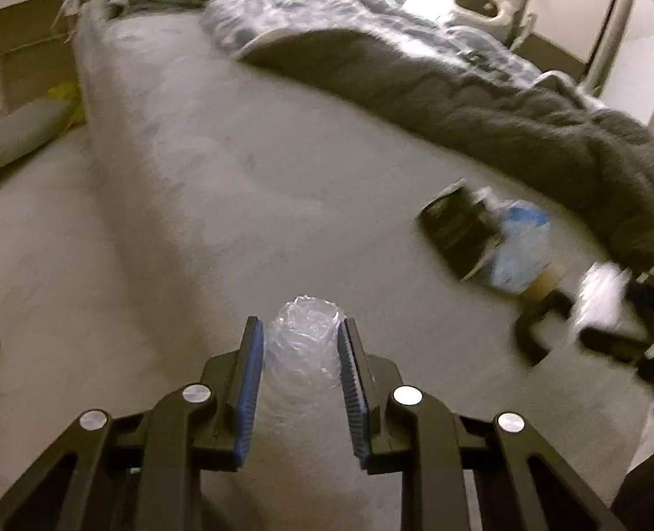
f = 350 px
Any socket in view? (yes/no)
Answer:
no
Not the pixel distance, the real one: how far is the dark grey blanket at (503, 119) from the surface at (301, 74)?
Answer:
0.307 meters
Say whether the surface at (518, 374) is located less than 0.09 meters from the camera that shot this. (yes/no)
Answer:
no
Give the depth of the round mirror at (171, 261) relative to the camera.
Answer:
not visible
